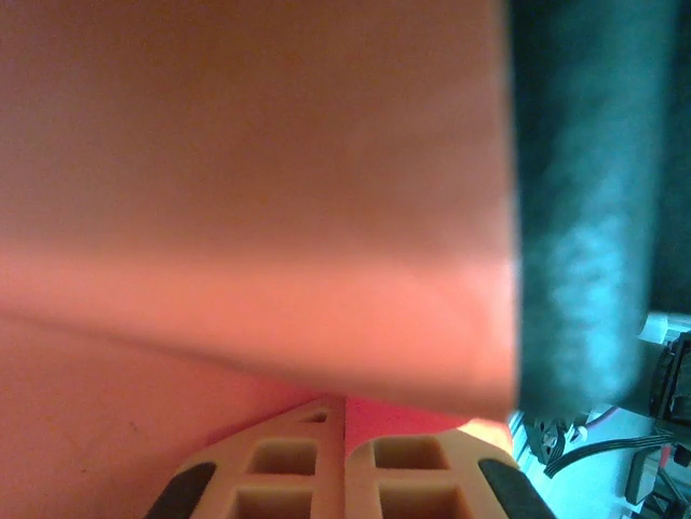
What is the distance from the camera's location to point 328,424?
0.250 feet

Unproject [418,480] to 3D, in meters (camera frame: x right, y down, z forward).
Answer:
(0.011, 0.031, 0.059)

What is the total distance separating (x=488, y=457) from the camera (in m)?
0.06

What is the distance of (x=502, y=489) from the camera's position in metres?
0.06

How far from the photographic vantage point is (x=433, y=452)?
0.07 m

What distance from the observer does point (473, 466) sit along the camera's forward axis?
6.1 centimetres

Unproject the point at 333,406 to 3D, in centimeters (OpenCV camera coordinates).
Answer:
(-0.2, 3.0, 8.3)

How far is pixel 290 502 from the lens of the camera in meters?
0.06

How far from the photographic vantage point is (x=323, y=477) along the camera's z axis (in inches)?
2.38

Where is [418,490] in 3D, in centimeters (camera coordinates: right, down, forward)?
(1.1, 3.3, 5.8)

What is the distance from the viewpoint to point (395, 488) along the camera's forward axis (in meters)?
0.06

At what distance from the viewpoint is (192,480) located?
0.06m
